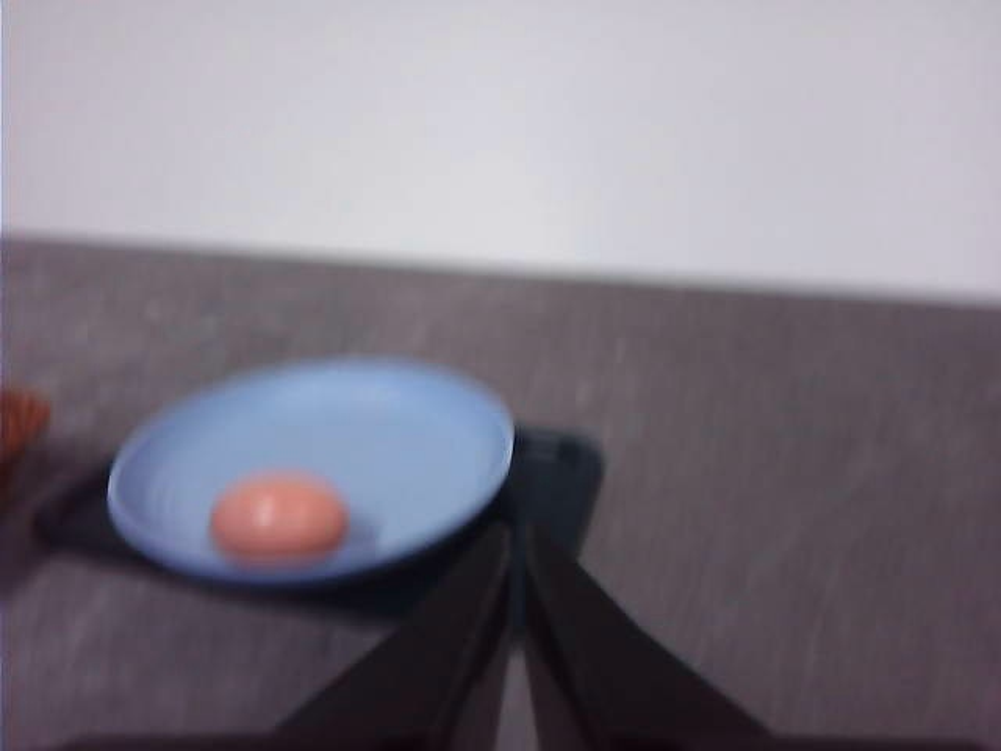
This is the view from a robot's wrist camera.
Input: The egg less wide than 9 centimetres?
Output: yes
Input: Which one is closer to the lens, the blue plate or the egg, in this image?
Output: the egg
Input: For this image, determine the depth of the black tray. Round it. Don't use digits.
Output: thirty-nine centimetres
